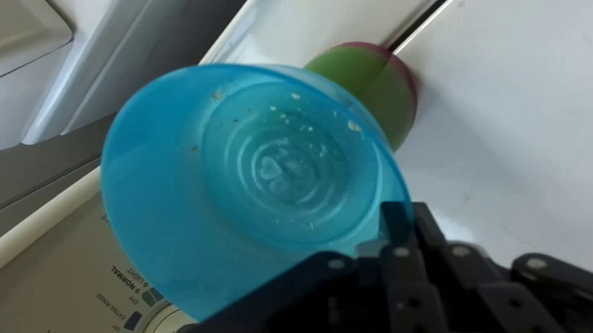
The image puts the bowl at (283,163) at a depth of 195 mm.
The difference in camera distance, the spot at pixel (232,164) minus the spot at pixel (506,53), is -60 mm.
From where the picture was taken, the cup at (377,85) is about 254 mm away.
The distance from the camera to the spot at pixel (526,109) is 265 mm.
